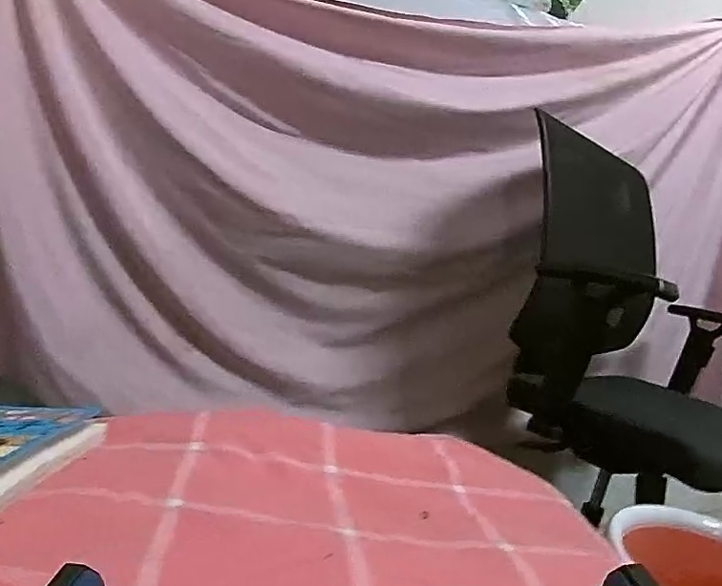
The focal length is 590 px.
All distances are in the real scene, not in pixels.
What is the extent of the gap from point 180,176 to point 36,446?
0.83 meters

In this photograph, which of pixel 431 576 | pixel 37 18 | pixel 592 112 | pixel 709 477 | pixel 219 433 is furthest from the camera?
pixel 592 112

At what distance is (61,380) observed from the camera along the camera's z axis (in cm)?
103.2

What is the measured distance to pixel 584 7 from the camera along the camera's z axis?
1.24 metres

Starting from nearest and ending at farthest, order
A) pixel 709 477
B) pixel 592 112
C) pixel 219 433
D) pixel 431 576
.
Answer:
1. pixel 431 576
2. pixel 219 433
3. pixel 709 477
4. pixel 592 112

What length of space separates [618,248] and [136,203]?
0.95 m

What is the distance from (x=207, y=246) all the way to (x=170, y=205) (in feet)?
0.36

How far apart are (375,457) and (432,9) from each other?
107.2 centimetres

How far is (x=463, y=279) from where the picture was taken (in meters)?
1.21

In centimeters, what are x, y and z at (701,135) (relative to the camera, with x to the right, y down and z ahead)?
(85.1, -43.8, 127.6)

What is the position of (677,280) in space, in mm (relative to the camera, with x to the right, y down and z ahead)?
(776, -61, 1301)

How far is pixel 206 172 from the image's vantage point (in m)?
1.08

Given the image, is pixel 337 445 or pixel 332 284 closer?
pixel 337 445

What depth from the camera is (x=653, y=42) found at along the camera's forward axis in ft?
4.09

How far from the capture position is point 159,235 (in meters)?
1.08

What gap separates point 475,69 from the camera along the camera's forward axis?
1.20 m

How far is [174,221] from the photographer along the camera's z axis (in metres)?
1.10

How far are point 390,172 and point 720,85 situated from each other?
0.94m

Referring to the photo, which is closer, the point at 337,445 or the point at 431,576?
the point at 431,576

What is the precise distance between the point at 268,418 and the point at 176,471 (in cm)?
13.2

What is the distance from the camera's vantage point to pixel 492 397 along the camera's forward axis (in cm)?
124.8

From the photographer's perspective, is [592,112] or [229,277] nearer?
[229,277]

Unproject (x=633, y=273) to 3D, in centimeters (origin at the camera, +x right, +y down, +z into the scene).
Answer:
(37.2, -3.9, 74.6)
